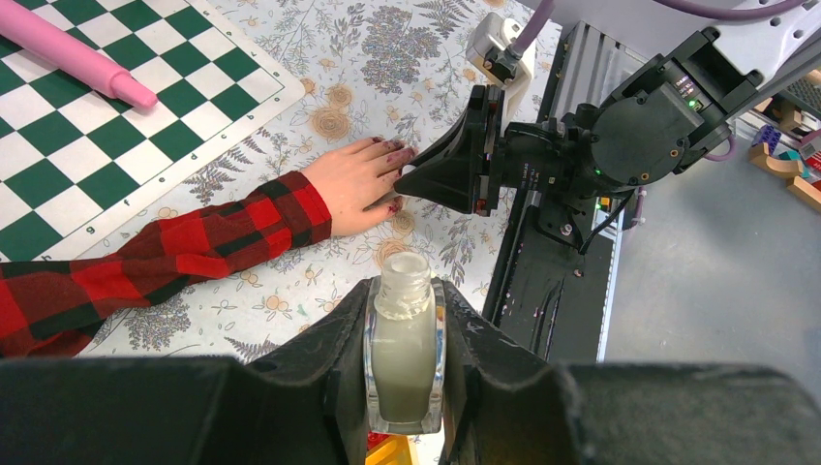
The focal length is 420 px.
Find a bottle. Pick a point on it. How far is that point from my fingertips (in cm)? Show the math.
Where the fingertips would meet: at (406, 289), depth ~ 14.9 cm
Bottle: at (406, 322), depth ~ 10.8 cm
Ahead = object depth - fingertip depth = 10.8 - 14.9 = -4.1 cm
Right of the fingertips ~ 0.1 cm
Down from the fingertips ~ 0.3 cm
Distance = sqrt(ahead**2 + right**2 + down**2) = sqrt((-4.1)**2 + 0.1**2 + 0.3**2) = 4.1 cm
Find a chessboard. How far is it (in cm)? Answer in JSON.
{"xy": [95, 155], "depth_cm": 38.8}
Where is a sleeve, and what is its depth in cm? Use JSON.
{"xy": [61, 295], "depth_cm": 29.4}
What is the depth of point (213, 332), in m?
0.36
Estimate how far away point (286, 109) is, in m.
0.47
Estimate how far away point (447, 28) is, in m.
0.59
